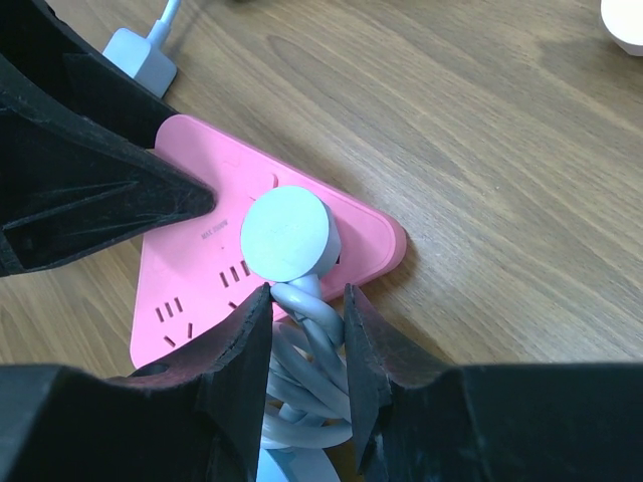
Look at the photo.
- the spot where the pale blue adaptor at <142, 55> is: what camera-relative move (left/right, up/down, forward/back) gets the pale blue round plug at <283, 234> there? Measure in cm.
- Left by 10.2 cm, then up by 11.8 cm, then forward by 10.8 cm
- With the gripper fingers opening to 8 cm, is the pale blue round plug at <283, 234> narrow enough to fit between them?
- Yes
